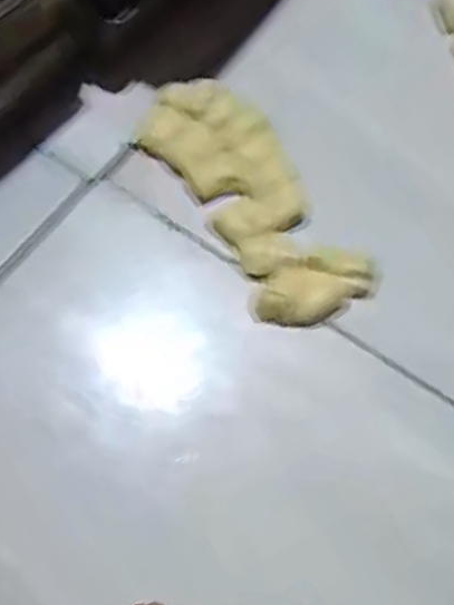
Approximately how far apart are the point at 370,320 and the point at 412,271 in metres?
0.07

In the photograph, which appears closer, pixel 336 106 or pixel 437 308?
pixel 336 106

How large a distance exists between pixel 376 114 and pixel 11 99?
1.142 feet

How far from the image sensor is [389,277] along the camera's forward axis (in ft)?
2.44

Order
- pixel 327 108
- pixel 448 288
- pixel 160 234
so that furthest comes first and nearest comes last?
pixel 448 288, pixel 327 108, pixel 160 234

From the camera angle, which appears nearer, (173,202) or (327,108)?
(173,202)

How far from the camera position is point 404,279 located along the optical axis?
0.74 meters

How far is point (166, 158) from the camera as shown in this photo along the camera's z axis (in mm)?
592

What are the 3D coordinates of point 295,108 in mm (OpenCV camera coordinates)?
(65, -187, 642)

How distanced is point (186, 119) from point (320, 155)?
0.15m

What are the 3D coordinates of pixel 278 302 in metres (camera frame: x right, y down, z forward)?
(0.041, 0.001, 0.518)

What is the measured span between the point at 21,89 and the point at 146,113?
0.11 meters

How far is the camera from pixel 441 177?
0.69m

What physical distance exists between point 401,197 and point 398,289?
0.11 m

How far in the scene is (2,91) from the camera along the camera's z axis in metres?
0.55

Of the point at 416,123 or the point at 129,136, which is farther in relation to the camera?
the point at 416,123

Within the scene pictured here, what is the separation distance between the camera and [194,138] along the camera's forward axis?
1.956ft

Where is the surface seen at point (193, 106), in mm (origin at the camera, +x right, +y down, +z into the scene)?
(-32, -180, 602)

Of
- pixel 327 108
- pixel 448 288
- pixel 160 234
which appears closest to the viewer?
pixel 160 234

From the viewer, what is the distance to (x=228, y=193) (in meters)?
0.58

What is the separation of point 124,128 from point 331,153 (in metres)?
0.21

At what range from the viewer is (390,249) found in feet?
2.40

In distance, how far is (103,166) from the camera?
1.930 feet
